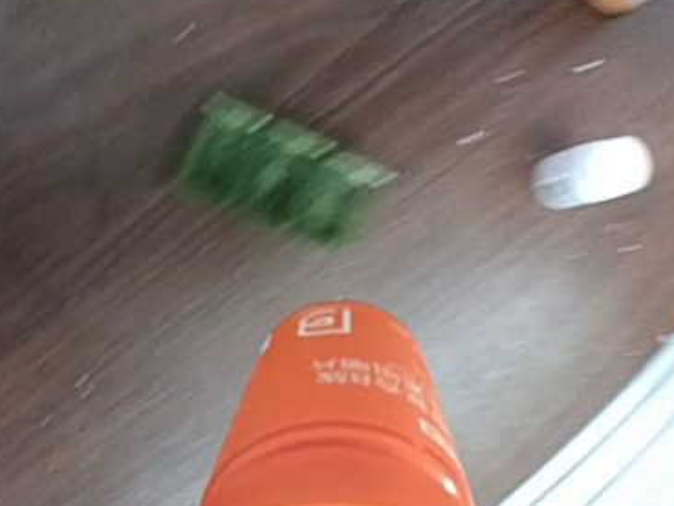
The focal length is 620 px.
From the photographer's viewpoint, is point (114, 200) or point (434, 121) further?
point (434, 121)

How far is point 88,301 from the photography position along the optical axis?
0.289 m

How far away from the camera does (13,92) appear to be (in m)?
0.284

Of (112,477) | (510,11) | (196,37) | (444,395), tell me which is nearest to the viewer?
(112,477)

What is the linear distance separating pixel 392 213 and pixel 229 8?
0.467 feet

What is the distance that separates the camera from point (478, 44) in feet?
1.136

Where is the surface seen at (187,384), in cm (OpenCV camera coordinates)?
(-7.5, 6.6, 29.9)

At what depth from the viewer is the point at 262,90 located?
31.5 cm

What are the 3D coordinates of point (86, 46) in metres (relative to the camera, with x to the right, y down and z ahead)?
(-0.131, -0.108, 0.294)

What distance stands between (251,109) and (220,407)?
154mm

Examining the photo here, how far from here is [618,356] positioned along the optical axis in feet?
1.177

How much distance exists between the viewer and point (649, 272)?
36.8 cm

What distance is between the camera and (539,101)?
354mm

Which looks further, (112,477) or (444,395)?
(444,395)

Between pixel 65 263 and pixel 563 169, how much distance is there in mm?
265

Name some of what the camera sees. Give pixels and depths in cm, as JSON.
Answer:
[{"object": "table", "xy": [145, 349], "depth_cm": 29.5}]

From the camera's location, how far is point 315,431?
0.324 feet

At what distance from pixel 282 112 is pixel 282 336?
0.184 meters
